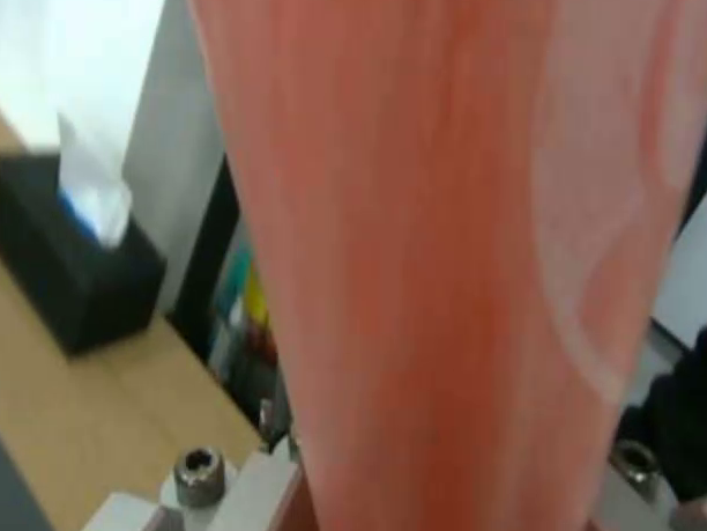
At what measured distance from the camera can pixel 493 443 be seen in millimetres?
63

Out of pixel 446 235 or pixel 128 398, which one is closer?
pixel 446 235

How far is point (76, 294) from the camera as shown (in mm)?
602

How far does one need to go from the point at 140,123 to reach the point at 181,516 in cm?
77.9

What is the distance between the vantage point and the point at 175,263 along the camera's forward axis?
941mm

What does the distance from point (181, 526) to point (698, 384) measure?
2.443 ft

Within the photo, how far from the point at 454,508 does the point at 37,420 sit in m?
0.592

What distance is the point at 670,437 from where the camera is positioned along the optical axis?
68.3 cm

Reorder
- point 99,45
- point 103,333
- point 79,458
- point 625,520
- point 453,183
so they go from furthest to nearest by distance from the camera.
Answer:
point 99,45 → point 103,333 → point 79,458 → point 625,520 → point 453,183

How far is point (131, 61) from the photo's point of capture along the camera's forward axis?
0.746 m

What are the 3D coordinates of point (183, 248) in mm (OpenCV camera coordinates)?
(-293, -22, 952)

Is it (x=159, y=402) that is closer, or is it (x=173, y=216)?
(x=159, y=402)

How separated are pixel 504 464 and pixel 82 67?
33.87 inches

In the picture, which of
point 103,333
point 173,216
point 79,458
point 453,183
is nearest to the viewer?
point 453,183

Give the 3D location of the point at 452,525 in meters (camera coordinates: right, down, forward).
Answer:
(0.012, 0.024, 0.067)

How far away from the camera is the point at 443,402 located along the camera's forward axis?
0.062 meters

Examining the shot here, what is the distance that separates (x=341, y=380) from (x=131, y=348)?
0.678m

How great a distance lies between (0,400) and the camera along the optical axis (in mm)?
535

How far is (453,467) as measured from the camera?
6.4 cm

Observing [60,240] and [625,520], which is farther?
[60,240]

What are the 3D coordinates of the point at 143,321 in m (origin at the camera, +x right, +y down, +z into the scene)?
(-0.268, 0.053, 0.701)

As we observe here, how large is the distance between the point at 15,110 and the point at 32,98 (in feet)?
0.167

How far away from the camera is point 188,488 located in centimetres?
9.0
